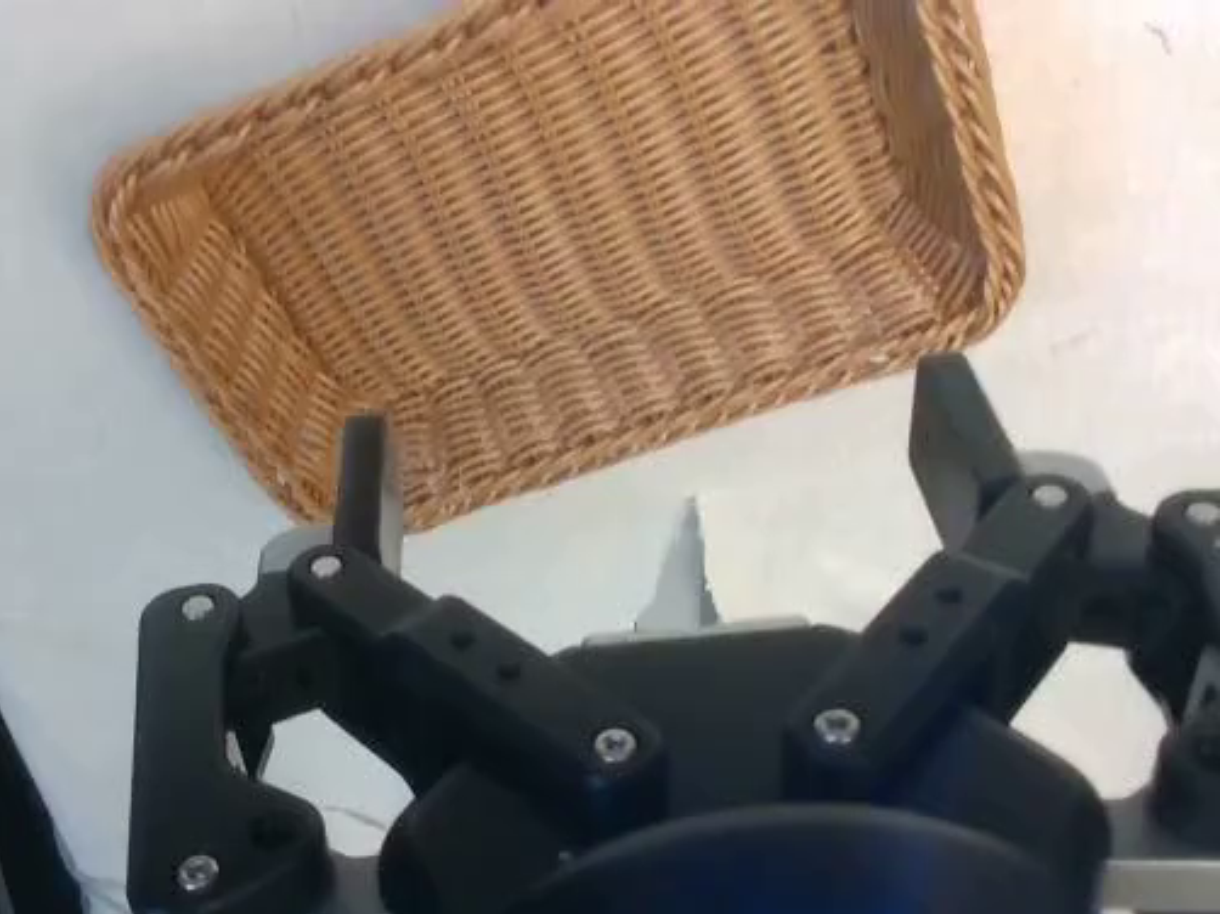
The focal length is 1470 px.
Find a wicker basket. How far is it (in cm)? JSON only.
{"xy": [565, 232], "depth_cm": 57.0}
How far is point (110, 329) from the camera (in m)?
0.625
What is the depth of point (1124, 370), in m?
0.632
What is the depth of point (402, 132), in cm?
54.3
